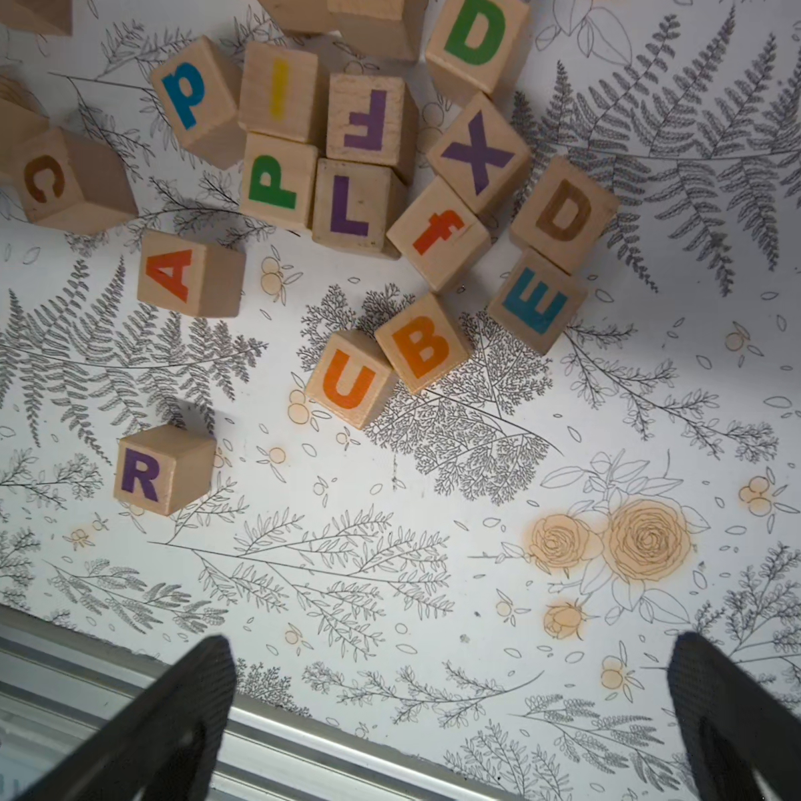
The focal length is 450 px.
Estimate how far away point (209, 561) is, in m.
0.25
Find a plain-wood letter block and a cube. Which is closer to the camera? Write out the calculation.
Plain-wood letter block: pixel (166, 457), depth ≈ 20.5 cm
Cube: pixel (482, 157), depth ≈ 16.8 cm
Comparison: 16.8 < 20.5
Closer: cube
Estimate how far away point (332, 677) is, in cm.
24.8
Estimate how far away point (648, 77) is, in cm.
18.2
